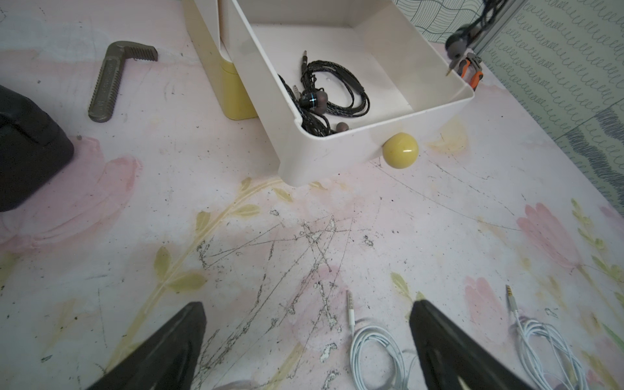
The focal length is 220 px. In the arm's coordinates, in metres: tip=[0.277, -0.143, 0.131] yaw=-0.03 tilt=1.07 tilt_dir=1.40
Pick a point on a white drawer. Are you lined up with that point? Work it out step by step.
White drawer: pixel (360, 34)
Spot straight below the gripper: (275, 329)
Error right in the image ~ 0.078 m
Error up in the image ~ 0.312 m
Image right, in the arm's axes = (cos(yaw), sin(yaw)) = (cos(-0.03), sin(-0.03)) = (1.000, -0.030)
Image up, in the arm's axes = (-sin(yaw), cos(yaw)) = (0.030, 1.000)
Move = error right * image right + error up * image up = 0.078 * (1.000, -0.030) + 0.312 * (0.030, 1.000) = (0.087, 0.310) m
Goal = tip + move = (0.277, -0.143) + (0.087, 0.310) = (0.364, 0.167) m
Length of the move = sqrt(0.087**2 + 0.310**2) = 0.322 m
Lined up (within 0.02 m)? 0.322 >= 0.02, so no
